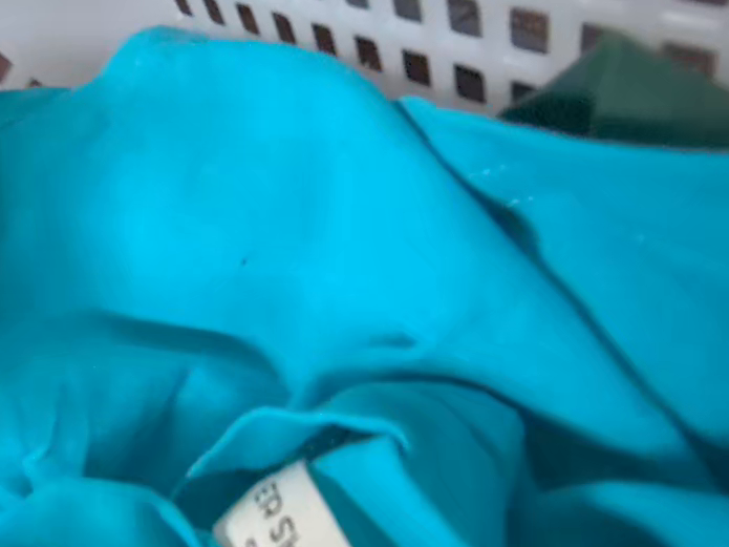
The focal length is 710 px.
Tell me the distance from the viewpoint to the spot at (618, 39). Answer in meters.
0.110 m
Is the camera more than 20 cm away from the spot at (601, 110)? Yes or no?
no
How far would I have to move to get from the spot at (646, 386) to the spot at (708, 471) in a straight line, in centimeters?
1.1 cm
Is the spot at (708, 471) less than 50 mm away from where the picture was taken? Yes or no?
no
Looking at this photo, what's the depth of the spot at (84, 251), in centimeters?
11.9 cm
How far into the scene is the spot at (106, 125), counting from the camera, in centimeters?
14.0 cm
